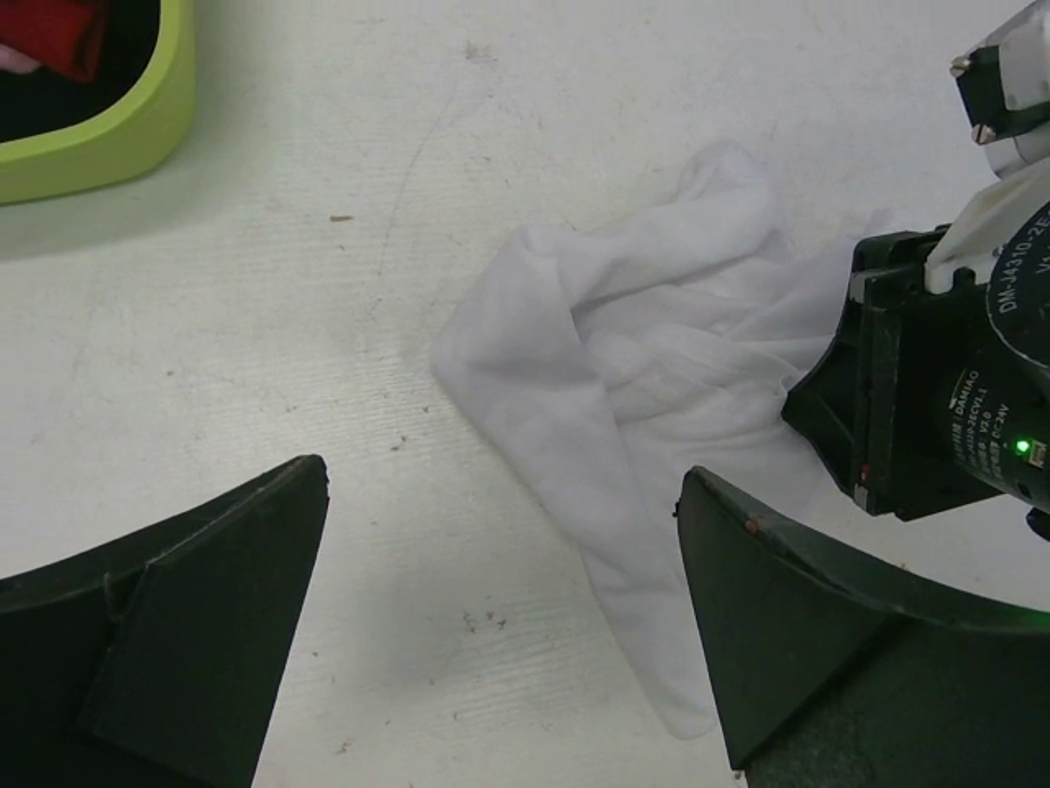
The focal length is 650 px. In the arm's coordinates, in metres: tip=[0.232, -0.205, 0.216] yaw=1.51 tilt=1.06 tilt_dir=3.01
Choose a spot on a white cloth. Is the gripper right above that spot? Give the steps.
White cloth: at (620, 357)
Spot straight below the gripper: (470, 495)
Offset right in the image ≈ 0.083 m
Offset up in the image ≈ 0.077 m
Image right, in the arm's axes = (cos(yaw), sin(yaw)) = (cos(1.51), sin(1.51)) = (0.061, 0.998)
Image up, in the arm's axes = (-sin(yaw), cos(yaw)) = (-0.998, 0.061)
Move = offset right · image right + offset up · image up = 0.083 · (0.061, 0.998) + 0.077 · (-0.998, 0.061) = (-0.072, 0.088) m
Target = tip + move = (0.232, -0.205) + (-0.072, 0.088) = (0.160, -0.117) m
Length of the move = √((-0.072)² + 0.088²) = 0.114 m
Lined up (within 0.02 m)? 0.114 ≥ 0.02, so no
